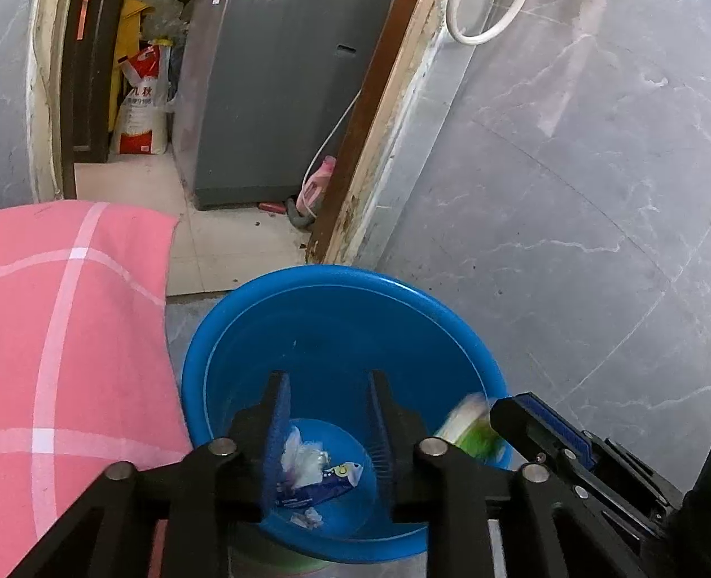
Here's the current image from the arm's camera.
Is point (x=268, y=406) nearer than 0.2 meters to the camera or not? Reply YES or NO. YES
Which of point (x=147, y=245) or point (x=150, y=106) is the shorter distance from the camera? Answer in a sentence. Weighing point (x=147, y=245) against point (x=150, y=106) for camera distance, the nearer is point (x=147, y=245).
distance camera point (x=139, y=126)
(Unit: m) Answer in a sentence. Point (x=139, y=126) is at a depth of 1.095 meters.
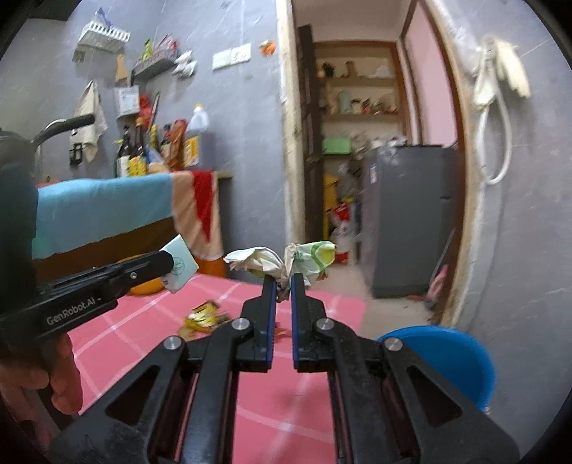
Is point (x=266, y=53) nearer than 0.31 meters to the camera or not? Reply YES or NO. NO
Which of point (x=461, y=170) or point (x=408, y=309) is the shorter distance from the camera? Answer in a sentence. Weighing point (x=461, y=170) against point (x=408, y=309) for camera distance, the nearer is point (x=461, y=170).
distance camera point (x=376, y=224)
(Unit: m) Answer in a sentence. Point (x=376, y=224) is at a depth of 1.095 meters.
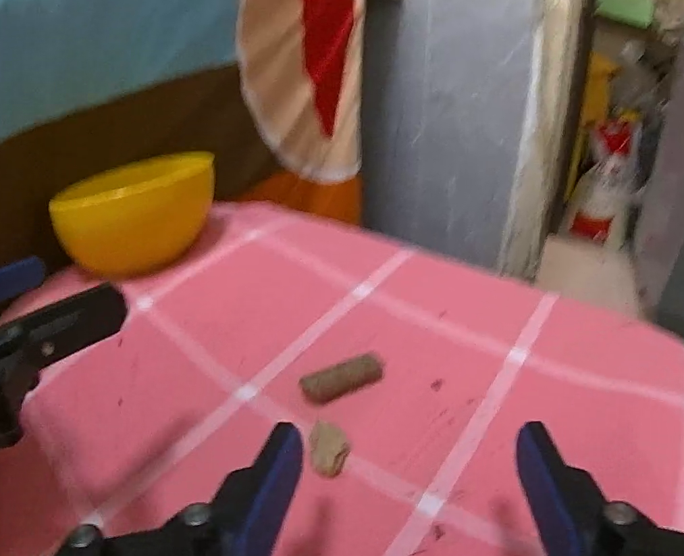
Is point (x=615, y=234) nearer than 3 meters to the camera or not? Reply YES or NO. YES
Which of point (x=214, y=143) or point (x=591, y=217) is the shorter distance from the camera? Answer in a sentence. Weighing point (x=214, y=143) against point (x=591, y=217) for camera distance, the nearer is point (x=214, y=143).
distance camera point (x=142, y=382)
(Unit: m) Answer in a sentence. Point (x=142, y=382) is at a depth of 0.202 meters.
